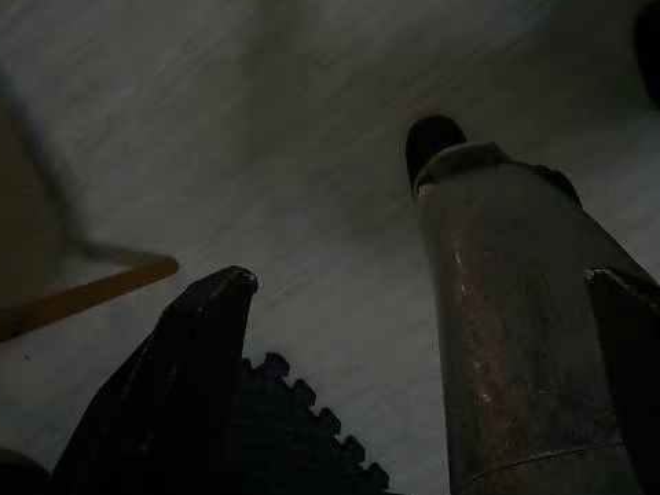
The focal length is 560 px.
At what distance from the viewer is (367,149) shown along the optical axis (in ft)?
2.005

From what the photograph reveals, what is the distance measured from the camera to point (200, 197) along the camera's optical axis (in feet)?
2.161

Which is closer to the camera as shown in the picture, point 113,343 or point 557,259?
point 557,259

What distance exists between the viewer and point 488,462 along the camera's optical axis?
0.368 feet

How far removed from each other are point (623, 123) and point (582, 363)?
53.5 cm

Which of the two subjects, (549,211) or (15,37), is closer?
(549,211)

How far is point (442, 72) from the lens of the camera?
1.882 ft

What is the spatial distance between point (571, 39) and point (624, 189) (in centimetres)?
17.1

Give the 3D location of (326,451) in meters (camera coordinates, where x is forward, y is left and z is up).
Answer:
(0.737, 0.003, -0.264)

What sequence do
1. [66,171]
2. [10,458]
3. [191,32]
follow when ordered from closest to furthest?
[191,32] < [66,171] < [10,458]

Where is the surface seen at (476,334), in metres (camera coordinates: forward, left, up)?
(0.137, -0.037, -0.022)

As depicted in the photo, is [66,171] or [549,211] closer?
[549,211]

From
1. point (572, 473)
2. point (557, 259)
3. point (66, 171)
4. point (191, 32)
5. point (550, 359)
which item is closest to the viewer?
point (572, 473)

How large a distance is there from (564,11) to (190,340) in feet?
1.907

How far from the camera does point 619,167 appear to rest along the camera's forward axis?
0.573 m

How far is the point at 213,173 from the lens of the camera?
0.647 meters

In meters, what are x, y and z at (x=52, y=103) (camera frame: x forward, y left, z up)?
(0.658, 0.315, 0.165)

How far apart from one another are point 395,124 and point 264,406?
395 millimetres

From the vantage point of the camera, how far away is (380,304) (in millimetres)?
663

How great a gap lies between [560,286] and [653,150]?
0.524 m

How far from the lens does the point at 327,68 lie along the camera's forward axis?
1.947 feet

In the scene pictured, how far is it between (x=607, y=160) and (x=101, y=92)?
56.5cm

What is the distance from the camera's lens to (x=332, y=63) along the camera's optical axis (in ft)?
1.940
